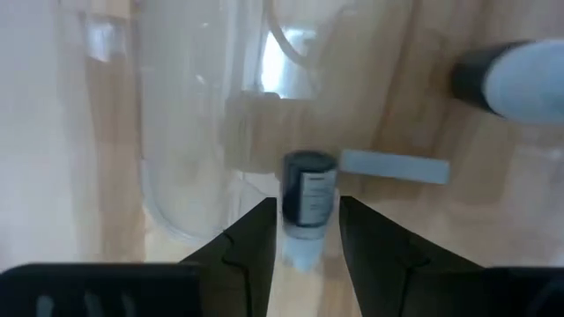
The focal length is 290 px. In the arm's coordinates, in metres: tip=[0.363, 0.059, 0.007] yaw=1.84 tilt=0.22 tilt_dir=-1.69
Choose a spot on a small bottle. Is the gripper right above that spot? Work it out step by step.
Small bottle: at (508, 75)
Spot straight below the gripper: (310, 211)
Error right in the picture: about 0.052 m
Error up in the picture: about 0.050 m
Picture right, in the arm's axes = (cos(yaw), sin(yaw)) = (cos(1.84), sin(1.84)) = (-0.266, 0.964)
Picture up, in the arm's axes = (-sin(yaw), cos(yaw)) = (-0.964, -0.266)
Move = error right * picture right + error up * picture up = 0.052 * (-0.266, 0.964) + 0.050 * (-0.964, -0.266) = (-0.062, 0.037) m
Target = tip + move = (0.363, 0.059) + (-0.062, 0.037) = (0.301, 0.096) m
Distance to move = sqrt((-0.062)^2 + 0.037^2) = 0.072 m
Lined up (within 0.02 m)? 0.072 >= 0.02, so no
